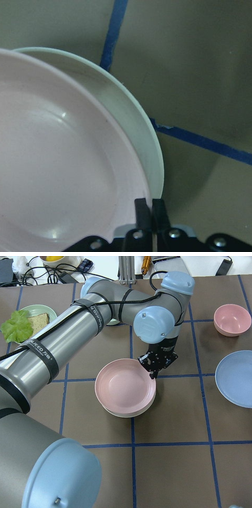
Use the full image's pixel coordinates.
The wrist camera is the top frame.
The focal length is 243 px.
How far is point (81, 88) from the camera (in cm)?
15.2
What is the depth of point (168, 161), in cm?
22.2
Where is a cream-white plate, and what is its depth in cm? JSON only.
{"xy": [123, 107], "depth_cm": 19.3}
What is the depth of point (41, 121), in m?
0.169
